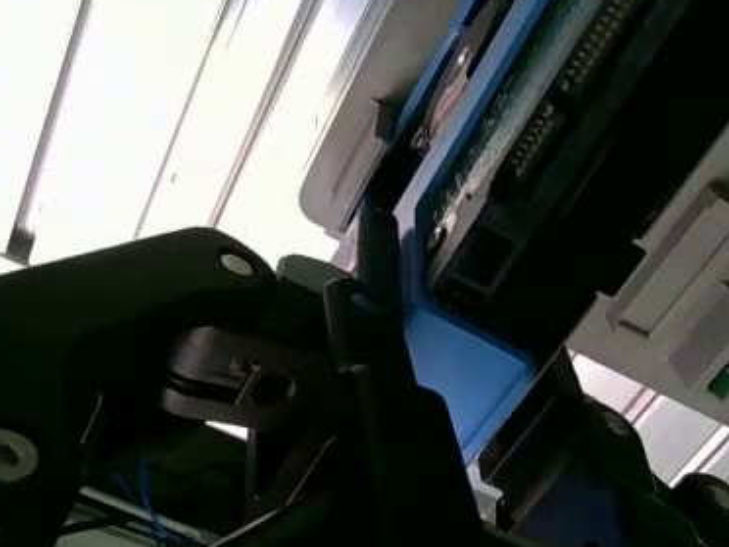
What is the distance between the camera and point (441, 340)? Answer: Its depth is about 11.6 cm.
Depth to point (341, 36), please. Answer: Approximately 24.9 cm.
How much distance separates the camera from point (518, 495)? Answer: About 12.1 cm.
